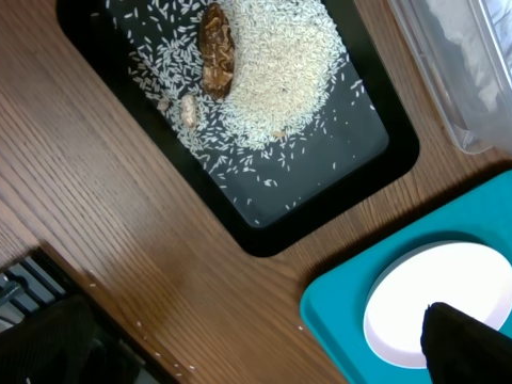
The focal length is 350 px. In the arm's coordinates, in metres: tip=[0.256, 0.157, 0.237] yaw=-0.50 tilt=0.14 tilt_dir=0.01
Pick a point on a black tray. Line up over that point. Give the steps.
Black tray: pixel (323, 190)
Spot straight below the gripper: (226, 131)
Offset right in the picture ~ 0.095 m
Offset up in the picture ~ -0.062 m
Picture right, in the arm's axes = (cos(yaw), sin(yaw)) = (cos(-0.50), sin(-0.50)) = (0.878, -0.479)
Picture up, in the arm's axes = (-sin(yaw), cos(yaw)) = (0.479, 0.878)
Move = offset right * picture right + offset up * picture up = 0.095 * (0.878, -0.479) + (-0.062) * (0.479, 0.878) = (0.054, -0.100) m
Target = tip + move = (0.256, 0.157) + (0.054, -0.100) = (0.310, 0.057) m
Distance to move = sqrt(0.054**2 + (-0.100)**2) = 0.114 m
Lined up already (within 0.02 m)? 0.114 >= 0.02, so no
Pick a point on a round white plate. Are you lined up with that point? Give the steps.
Round white plate: pixel (456, 273)
Spot straight below the gripper: (226, 131)
Offset right in the picture ~ 0.260 m
Offset up in the picture ~ -0.169 m
Picture right, in the arm's axes = (cos(yaw), sin(yaw)) = (cos(-0.50), sin(-0.50)) = (0.878, -0.479)
Picture up, in the arm's axes = (-sin(yaw), cos(yaw)) = (0.479, 0.878)
Move = offset right * picture right + offset up * picture up = 0.260 * (0.878, -0.479) + (-0.169) * (0.479, 0.878) = (0.147, -0.273) m
Target = tip + move = (0.256, 0.157) + (0.147, -0.273) = (0.403, -0.116) m
Distance to move = sqrt(0.147**2 + (-0.273)**2) = 0.310 m
Lined up (within 0.02 m)? 0.310 >= 0.02, so no
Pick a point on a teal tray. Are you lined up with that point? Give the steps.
Teal tray: pixel (504, 217)
Spot straight below the gripper: (226, 131)
Offset right in the picture ~ 0.308 m
Offset up in the picture ~ -0.102 m
Picture right, in the arm's axes = (cos(yaw), sin(yaw)) = (cos(-0.50), sin(-0.50)) = (0.878, -0.479)
Picture up, in the arm's axes = (-sin(yaw), cos(yaw)) = (0.479, 0.878)
Move = offset right * picture right + offset up * picture up = 0.308 * (0.878, -0.479) + (-0.102) * (0.479, 0.878) = (0.222, -0.237) m
Target = tip + move = (0.256, 0.157) + (0.222, -0.237) = (0.478, -0.080) m
Distance to move = sqrt(0.222**2 + (-0.237)**2) = 0.325 m
Lined up (within 0.02 m)? 0.325 >= 0.02, so no
